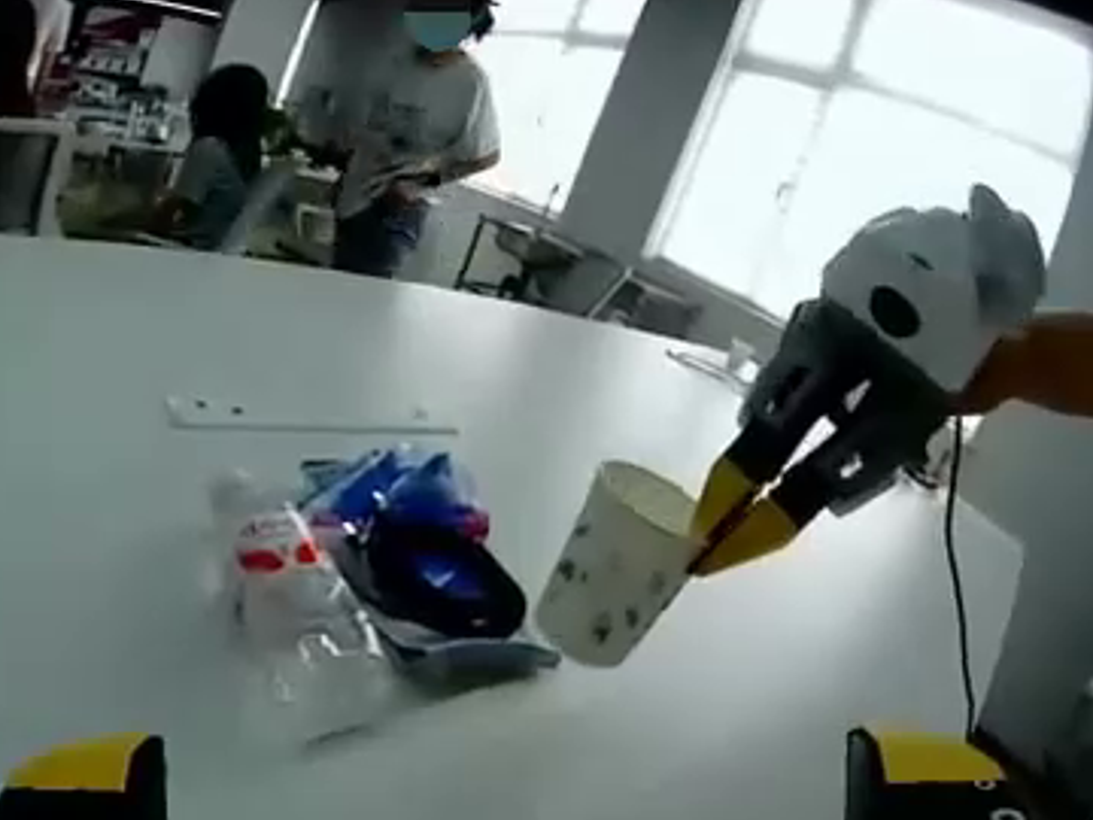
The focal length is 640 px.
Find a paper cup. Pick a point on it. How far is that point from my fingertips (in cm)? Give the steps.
Where the fingertips would meet: pixel (493, 708), depth ≈ 12.4 cm
Paper cup: pixel (626, 554), depth ≈ 26.4 cm
Forward = object depth − fingertip depth = 26.4 − 12.4 = 14.0 cm
Right of the fingertips ≈ 5.3 cm
Down from the fingertips ≈ -1.2 cm
Total distance = √(forward² + right² + down²) = √(14.0² + 5.3² + (-1.2)²) = 15.0 cm
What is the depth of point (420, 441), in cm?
60.8
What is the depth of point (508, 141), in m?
3.724
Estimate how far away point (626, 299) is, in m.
2.462
